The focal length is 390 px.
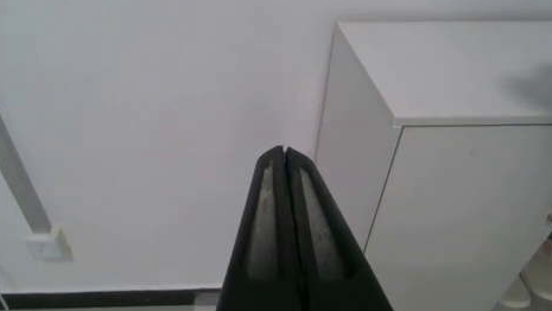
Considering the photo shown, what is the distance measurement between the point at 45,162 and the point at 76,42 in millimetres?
236

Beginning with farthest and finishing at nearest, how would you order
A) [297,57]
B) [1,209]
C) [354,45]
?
[1,209] → [297,57] → [354,45]

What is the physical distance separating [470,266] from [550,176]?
0.155 m

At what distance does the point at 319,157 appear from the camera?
66.0cm

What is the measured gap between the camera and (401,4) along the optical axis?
1.823ft

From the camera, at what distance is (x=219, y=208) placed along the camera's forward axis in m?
0.757

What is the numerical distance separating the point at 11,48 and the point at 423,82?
53.5cm

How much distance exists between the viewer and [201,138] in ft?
2.136

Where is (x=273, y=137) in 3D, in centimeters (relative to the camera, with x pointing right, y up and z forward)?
(-0.6, 3.0, 66.2)

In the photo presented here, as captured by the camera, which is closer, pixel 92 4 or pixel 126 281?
pixel 92 4

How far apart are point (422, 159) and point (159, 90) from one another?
1.299 ft

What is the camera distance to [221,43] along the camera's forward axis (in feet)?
1.830

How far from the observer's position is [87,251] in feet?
2.625

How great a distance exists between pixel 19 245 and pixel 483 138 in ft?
2.797

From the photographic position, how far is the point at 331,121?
22.77 inches

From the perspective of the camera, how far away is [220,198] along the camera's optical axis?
74.1 cm

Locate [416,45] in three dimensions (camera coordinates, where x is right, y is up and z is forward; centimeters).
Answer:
(16.4, 12.9, 47.8)

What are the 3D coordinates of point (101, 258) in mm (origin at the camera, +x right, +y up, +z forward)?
(-381, -224, 818)

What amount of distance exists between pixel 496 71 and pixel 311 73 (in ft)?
0.818

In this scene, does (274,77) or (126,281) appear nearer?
(274,77)

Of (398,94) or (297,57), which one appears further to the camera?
(297,57)

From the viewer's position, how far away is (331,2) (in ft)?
1.783

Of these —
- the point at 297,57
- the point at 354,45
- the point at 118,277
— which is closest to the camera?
the point at 354,45
